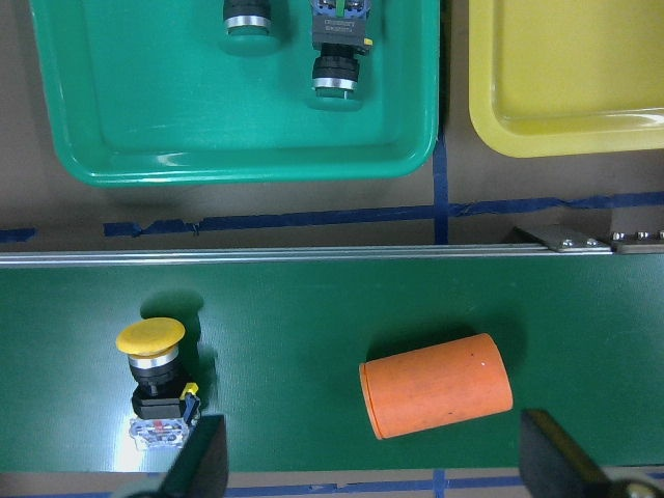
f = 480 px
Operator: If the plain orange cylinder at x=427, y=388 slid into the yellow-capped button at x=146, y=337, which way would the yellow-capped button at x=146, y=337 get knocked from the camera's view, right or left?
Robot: Left.
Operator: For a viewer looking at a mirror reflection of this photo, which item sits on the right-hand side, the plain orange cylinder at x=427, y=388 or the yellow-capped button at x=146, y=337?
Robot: The yellow-capped button.
